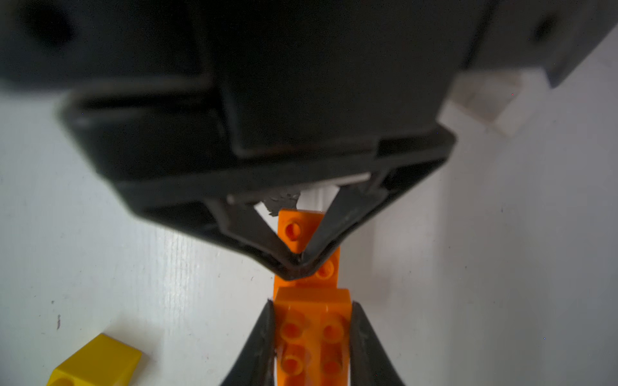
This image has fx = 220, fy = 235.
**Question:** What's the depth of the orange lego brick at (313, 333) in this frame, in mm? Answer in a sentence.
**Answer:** The orange lego brick at (313, 333) appears at a camera distance of 85 mm.

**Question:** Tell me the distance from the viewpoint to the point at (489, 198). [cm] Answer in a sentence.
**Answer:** Seen from the camera, the point at (489, 198) lies at a depth of 16 cm.

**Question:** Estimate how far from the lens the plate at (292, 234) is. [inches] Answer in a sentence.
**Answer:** Relative to the camera, the plate at (292, 234) sits at a depth of 4 in.

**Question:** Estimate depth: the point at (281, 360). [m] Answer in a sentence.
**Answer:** The estimated depth of the point at (281, 360) from the camera is 0.08 m.

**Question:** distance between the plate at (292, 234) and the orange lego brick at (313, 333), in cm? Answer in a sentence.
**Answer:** A straight line from the plate at (292, 234) to the orange lego brick at (313, 333) would be 4 cm long.

